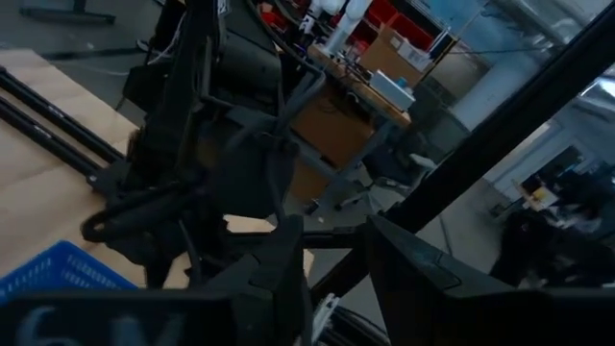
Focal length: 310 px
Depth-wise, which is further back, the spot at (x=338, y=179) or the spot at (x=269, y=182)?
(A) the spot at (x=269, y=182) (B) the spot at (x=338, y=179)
B
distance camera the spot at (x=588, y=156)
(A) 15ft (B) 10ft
A
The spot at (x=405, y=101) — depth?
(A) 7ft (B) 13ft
A
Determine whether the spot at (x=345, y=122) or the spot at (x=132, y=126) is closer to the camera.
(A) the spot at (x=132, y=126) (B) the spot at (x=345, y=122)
A
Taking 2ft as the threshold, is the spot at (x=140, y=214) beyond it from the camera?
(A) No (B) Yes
A
